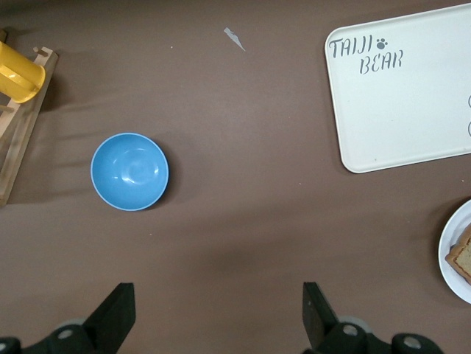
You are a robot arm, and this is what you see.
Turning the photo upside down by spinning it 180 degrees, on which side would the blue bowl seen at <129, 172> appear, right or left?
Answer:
Right.
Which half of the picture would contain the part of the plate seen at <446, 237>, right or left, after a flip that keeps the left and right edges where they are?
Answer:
Right.
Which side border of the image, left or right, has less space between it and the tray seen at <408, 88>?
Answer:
Right.
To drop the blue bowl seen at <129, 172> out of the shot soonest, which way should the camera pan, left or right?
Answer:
Right.
